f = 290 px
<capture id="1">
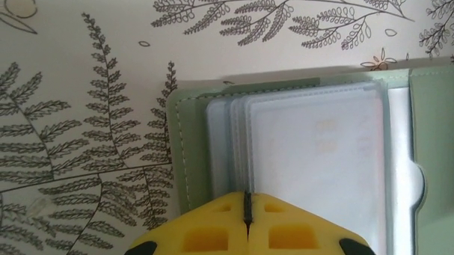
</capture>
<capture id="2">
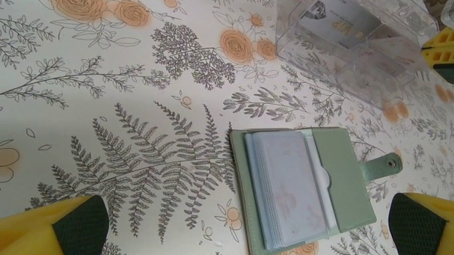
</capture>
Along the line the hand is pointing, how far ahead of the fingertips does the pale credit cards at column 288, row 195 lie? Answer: 12.1 centimetres.
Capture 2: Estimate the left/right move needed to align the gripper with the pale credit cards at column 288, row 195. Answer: Right: 3.8 centimetres.
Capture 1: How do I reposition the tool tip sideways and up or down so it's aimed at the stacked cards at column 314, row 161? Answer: Right: 2.4 centimetres and up: 0.7 centimetres.
